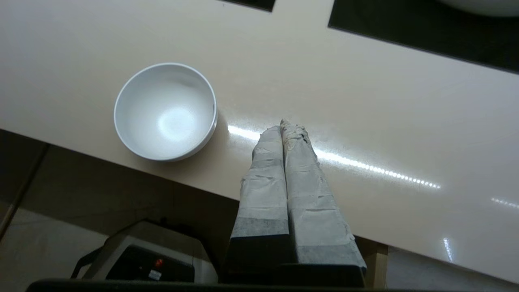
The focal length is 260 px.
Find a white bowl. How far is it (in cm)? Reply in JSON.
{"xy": [164, 110], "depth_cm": 33.1}
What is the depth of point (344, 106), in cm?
35.4
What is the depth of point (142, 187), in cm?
132.1
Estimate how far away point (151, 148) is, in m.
0.30
